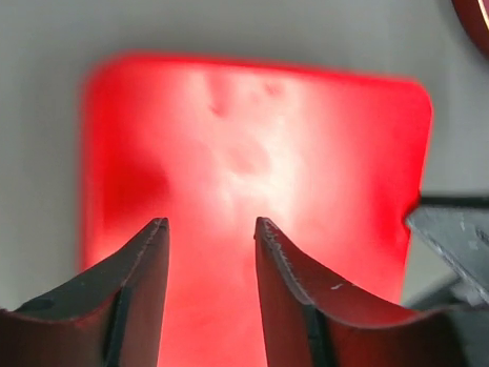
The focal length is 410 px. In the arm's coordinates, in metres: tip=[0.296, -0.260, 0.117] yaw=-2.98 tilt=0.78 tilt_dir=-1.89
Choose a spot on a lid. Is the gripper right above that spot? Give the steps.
Lid: pixel (287, 164)
Spot straight below the gripper: (179, 205)
Offset right in the image ≈ 0.054 m
Offset up in the image ≈ 0.014 m
Image right, in the arm's axes = (cos(yaw), sin(yaw)) = (cos(-2.98), sin(-2.98)) = (-0.987, -0.161)
Image up, in the arm's axes = (-sin(yaw), cos(yaw)) = (0.161, -0.987)
Move = offset right × image right + offset up × image up = 0.054 × (-0.987, -0.161) + 0.014 × (0.161, -0.987) = (-0.051, -0.023) m
Target = tip + move = (0.296, -0.260) + (-0.051, -0.023) = (0.245, -0.283) m
Length of the move = √((-0.051)² + (-0.023)²) = 0.056 m
Lined up (within 0.02 m)? 0.056 ≥ 0.02, so no
